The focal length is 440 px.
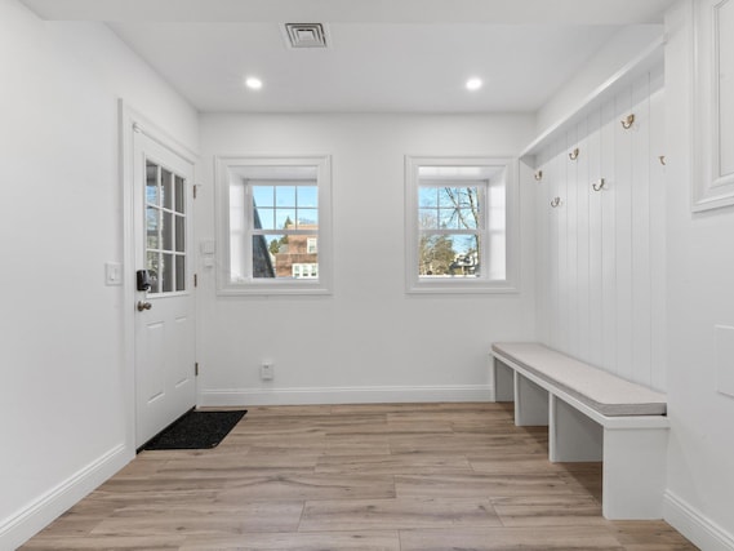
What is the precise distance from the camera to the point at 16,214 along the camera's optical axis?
1.83 m

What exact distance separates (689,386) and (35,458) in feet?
9.04

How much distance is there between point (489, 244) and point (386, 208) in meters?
1.02

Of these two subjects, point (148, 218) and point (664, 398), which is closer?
point (664, 398)

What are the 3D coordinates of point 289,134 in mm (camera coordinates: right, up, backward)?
(-643, 1178, -3706)

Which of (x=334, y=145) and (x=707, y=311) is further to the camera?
(x=334, y=145)

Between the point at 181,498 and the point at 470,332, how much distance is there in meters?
2.43

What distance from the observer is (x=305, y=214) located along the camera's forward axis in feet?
12.9

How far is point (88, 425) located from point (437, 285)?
8.43 feet

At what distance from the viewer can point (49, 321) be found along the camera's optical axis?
2017 mm

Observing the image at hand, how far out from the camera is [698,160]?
1684mm

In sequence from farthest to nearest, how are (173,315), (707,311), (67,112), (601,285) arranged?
(173,315), (601,285), (67,112), (707,311)

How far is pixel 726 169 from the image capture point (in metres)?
1.56

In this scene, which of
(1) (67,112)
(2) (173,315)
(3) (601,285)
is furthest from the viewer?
(2) (173,315)

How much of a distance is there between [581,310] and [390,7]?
2.16 metres

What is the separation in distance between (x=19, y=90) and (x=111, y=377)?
57.3 inches

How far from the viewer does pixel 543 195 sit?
3.50 m

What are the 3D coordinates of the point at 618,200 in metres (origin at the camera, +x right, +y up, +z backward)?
(1.41, 0.42, -2.42)

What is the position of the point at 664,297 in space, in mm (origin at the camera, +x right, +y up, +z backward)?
(1406, -103, -2025)

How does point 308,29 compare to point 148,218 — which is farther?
point 148,218

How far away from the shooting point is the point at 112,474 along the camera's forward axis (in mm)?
2460

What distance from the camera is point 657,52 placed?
76.9 inches

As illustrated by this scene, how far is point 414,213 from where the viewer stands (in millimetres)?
3685
